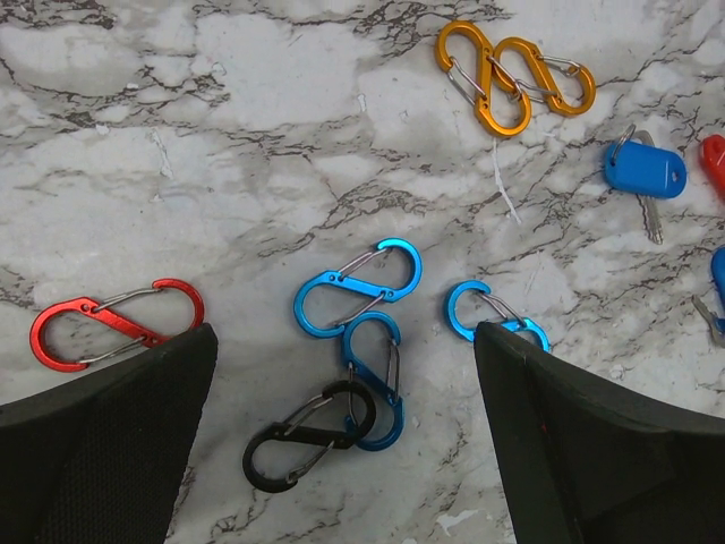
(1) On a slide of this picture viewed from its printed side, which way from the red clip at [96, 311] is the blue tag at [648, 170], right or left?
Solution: right
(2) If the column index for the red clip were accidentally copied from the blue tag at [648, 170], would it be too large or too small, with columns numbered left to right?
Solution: too large
